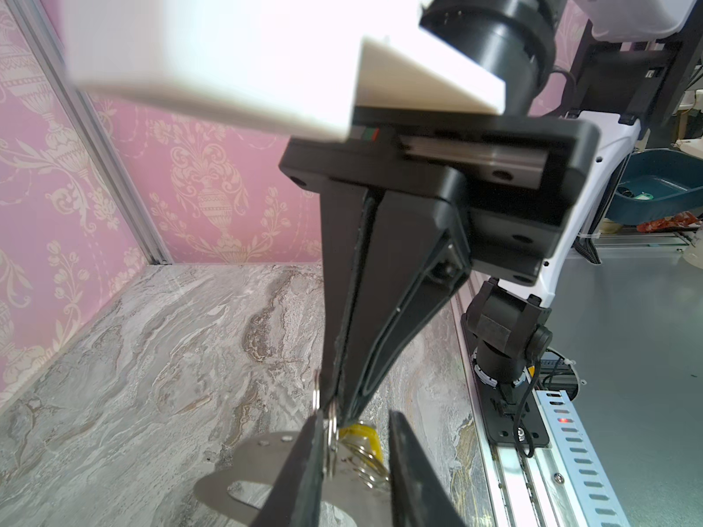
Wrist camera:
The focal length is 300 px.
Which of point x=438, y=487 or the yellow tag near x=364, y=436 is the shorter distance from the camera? point x=438, y=487
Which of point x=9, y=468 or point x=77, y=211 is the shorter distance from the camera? point x=9, y=468
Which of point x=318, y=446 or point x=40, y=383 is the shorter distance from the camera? point x=318, y=446
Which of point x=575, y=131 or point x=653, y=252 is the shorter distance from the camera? point x=575, y=131
